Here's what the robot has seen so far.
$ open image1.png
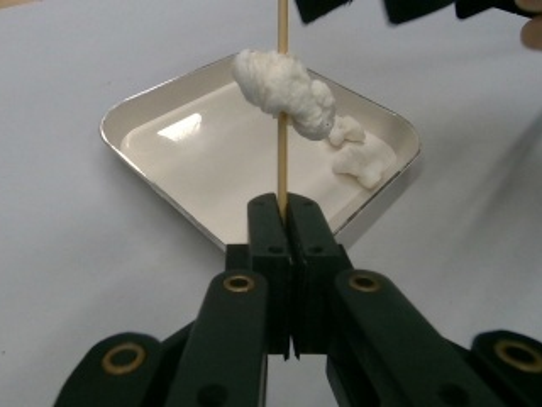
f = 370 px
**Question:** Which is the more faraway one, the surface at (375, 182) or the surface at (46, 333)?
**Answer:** The surface at (375, 182) is farther.

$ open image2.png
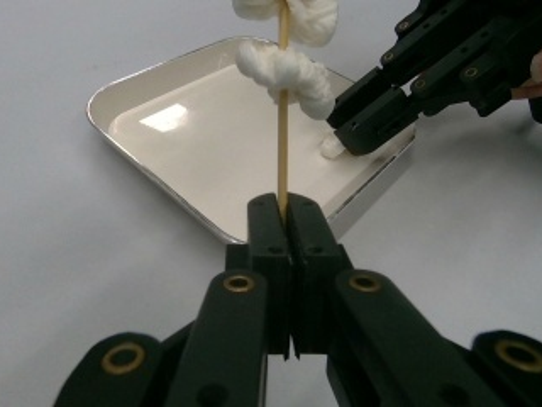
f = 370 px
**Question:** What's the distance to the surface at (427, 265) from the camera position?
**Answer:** Roughly 7.1 inches from the viewpoint.

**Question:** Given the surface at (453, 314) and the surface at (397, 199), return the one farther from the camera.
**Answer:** Looks like the surface at (397, 199).

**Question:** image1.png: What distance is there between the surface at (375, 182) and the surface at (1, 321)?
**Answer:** About 7.5 inches apart.

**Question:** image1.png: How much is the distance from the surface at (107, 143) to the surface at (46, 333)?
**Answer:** Roughly 3.9 inches.

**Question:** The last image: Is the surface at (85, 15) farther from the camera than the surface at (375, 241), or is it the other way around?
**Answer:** The surface at (85, 15) lies farther out.

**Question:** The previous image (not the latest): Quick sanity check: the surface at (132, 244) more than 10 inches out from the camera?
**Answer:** No

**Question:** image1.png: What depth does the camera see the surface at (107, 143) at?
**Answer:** The surface at (107, 143) sits about 7.6 inches away.

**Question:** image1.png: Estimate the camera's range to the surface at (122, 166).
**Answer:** About 8.2 inches.

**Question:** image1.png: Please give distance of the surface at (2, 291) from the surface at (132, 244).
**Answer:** Approximately 2.3 inches.

